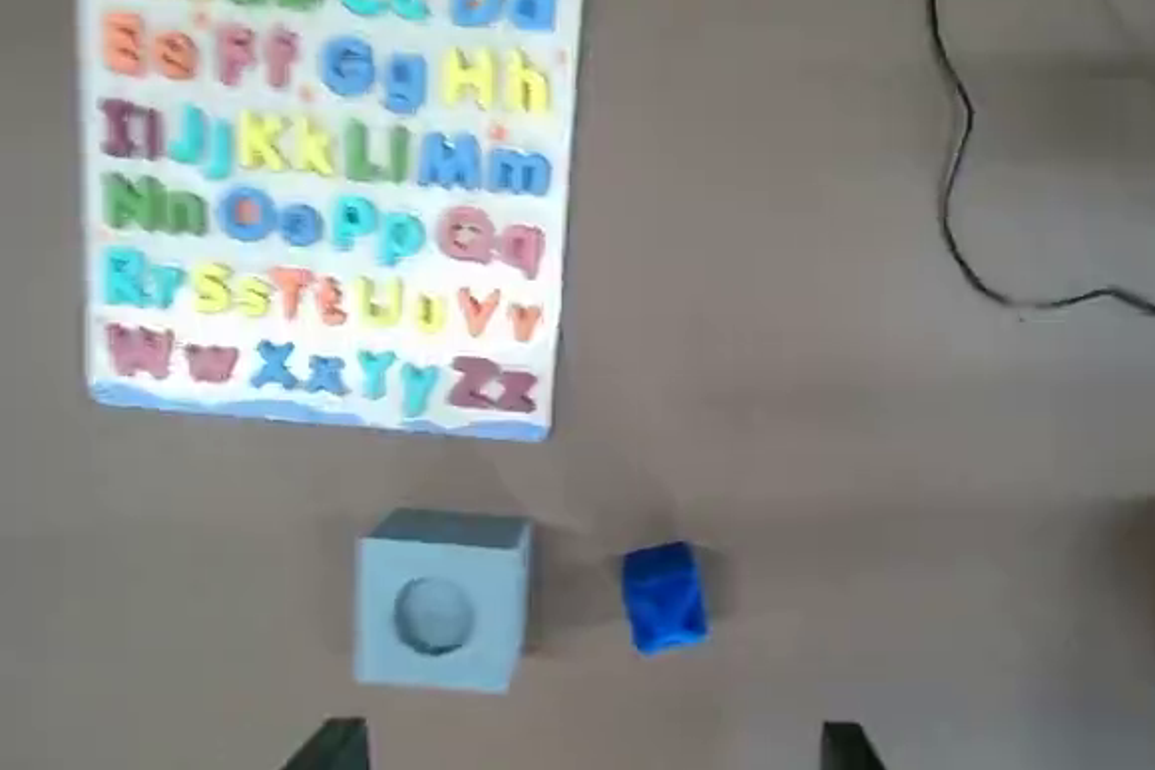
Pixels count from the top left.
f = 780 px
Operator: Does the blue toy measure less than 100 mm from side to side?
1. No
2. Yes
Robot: 2
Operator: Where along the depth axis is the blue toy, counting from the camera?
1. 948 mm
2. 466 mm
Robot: 2
